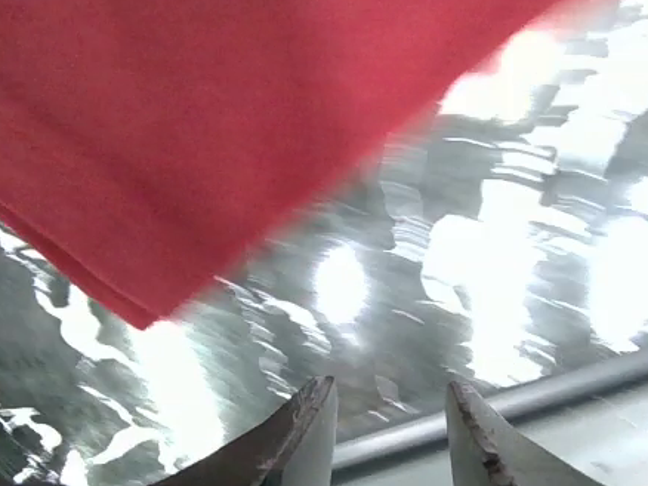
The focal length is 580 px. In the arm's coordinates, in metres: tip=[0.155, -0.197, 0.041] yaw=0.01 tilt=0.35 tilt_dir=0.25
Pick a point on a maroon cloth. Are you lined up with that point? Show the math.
Maroon cloth: pixel (144, 110)
Going straight down, the gripper lands at: (345, 285)
Offset right in the image ≈ -0.041 m
Offset up in the image ≈ 0.063 m
Image right, in the arm's axes = (cos(yaw), sin(yaw)) = (cos(0.01), sin(0.01)) = (1.000, 0.010)
Image up, in the arm's axes = (-sin(yaw), cos(yaw)) = (-0.010, 1.000)
Move = offset right * image right + offset up * image up = -0.041 * (1.000, 0.010) + 0.063 * (-0.010, 1.000) = (-0.042, 0.063) m
Goal = tip + move = (0.155, -0.197) + (-0.042, 0.063) = (0.113, -0.134) m
Distance to move = sqrt((-0.042)^2 + 0.063^2) = 0.076 m
Lined up (within 0.02 m)? 0.076 >= 0.02, so no
